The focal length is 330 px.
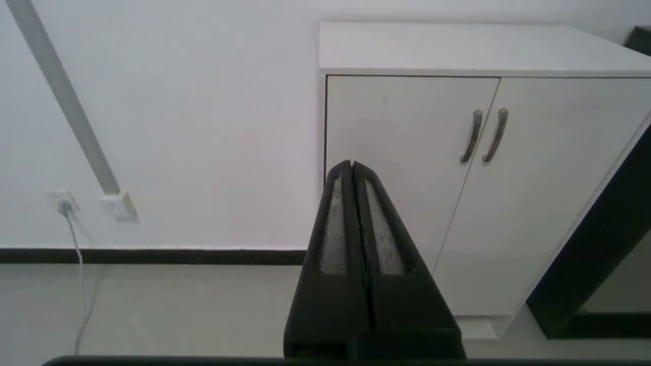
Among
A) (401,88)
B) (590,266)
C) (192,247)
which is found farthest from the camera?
(192,247)

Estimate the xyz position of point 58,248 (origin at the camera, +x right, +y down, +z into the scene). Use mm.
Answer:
(-798, 181, 991)

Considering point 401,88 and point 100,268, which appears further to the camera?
point 100,268

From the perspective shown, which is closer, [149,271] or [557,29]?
[557,29]

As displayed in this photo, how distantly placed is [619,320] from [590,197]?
53.6 cm

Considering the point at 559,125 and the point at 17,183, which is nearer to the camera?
the point at 559,125

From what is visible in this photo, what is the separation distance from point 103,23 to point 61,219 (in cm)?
59.3

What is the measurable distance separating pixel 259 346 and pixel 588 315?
82.4 centimetres

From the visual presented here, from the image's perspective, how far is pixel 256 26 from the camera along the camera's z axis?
620mm

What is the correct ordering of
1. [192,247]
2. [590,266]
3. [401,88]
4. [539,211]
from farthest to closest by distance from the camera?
[192,247] → [590,266] → [539,211] → [401,88]

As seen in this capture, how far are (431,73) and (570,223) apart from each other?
40.6 cm

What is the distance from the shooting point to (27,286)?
3.186 ft

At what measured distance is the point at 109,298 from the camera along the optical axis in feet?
3.109

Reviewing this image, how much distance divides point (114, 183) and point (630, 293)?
1.242 meters

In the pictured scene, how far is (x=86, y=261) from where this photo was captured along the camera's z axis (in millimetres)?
1017

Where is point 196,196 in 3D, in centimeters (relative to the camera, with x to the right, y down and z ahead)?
(-33.4, 2.2, 87.3)

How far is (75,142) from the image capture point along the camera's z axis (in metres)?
0.762

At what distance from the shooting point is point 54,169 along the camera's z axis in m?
0.812

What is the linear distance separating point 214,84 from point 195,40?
8.9 centimetres

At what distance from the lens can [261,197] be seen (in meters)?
0.877

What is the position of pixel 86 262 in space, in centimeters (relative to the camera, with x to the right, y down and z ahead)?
(-73.2, 23.0, 102.0)

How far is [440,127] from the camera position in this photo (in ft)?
1.527

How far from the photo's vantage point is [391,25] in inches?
23.20
